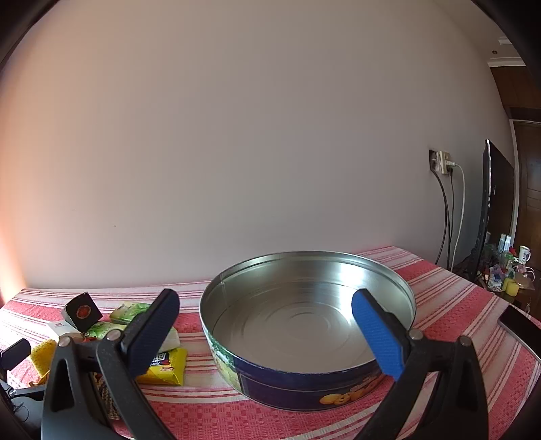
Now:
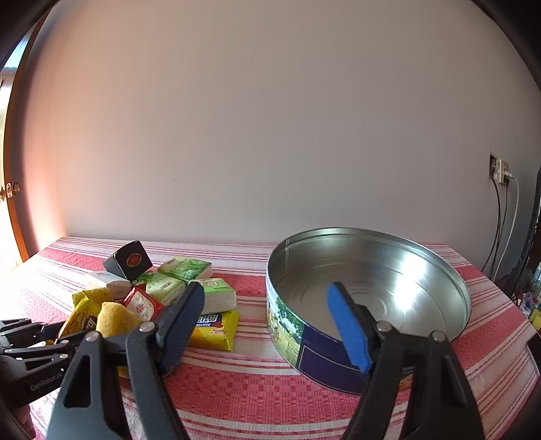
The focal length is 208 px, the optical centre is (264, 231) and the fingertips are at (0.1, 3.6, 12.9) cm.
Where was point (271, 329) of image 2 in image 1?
[215, 361]
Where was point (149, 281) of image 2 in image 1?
[100, 331]
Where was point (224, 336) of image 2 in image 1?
[172, 373]
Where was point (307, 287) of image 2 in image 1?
[248, 317]
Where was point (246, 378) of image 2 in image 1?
[199, 408]
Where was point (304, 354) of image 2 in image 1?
[242, 381]
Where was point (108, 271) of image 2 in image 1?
[66, 321]
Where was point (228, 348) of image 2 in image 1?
[178, 382]
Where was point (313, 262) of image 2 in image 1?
[251, 291]
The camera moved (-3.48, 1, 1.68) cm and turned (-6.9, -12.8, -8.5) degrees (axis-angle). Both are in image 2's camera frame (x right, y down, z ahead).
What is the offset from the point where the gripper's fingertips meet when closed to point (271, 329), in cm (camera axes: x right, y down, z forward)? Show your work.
Same point in image 1: (215, 361)
Lens distortion: too large to triangulate
Depth by eye ≈ 19.6 cm
Right of the camera ≈ 0.7 cm
Down from the camera ≈ 10.1 cm
From the fingertips = (right, down, depth) − fingertips = (0.7, 10.1, 19.6) − (0.1, 3.6, 12.9) = (0.6, 6.5, 6.7) cm
If I closed now, would that point be between the fingertips? no
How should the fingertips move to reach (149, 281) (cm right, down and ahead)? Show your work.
Same point in image 1: (100, 331)
Lens distortion: too large to triangulate
Depth by eye ≈ 23.9 cm
Right of the camera ≈ -15.2 cm
Down from the camera ≈ 6.6 cm
From the fingertips = (right, down, depth) − fingertips = (-15.2, 6.6, 23.9) − (0.1, 3.6, 12.9) = (-15.3, 3.0, 11.0) cm
If I closed now, would that point be between the fingertips? no
